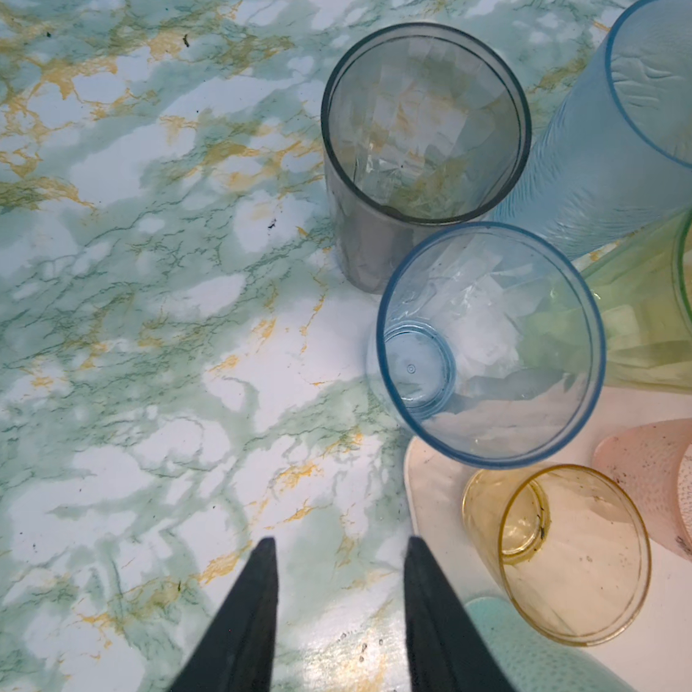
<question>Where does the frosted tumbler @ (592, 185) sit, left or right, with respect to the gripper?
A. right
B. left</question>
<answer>A</answer>
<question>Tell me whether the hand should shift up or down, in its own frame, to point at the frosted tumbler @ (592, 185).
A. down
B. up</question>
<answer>B</answer>
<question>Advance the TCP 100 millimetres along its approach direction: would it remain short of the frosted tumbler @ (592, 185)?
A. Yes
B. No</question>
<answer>A</answer>
